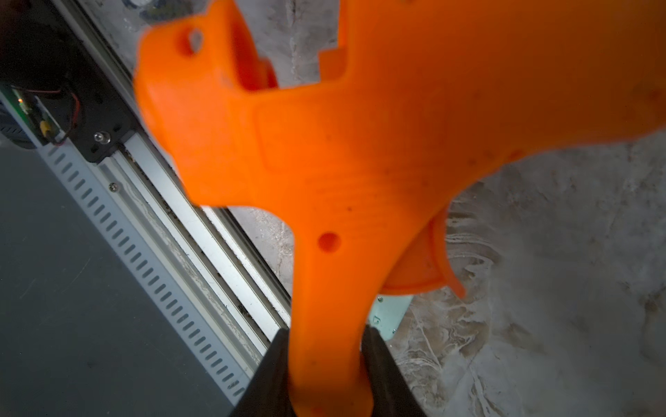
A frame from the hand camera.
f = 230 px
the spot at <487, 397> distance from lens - 27.8 cm
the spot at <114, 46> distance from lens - 25.2 cm
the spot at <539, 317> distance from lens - 26.4 cm
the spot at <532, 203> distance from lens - 25.0 cm
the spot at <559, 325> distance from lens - 26.4 cm
